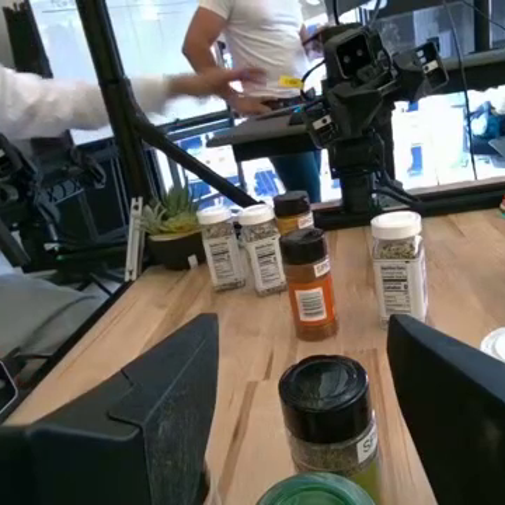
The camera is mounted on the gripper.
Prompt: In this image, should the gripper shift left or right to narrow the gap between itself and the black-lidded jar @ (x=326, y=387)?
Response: right

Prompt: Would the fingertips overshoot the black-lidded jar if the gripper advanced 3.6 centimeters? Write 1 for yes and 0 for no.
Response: 0

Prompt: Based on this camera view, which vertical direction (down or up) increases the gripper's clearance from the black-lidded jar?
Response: up

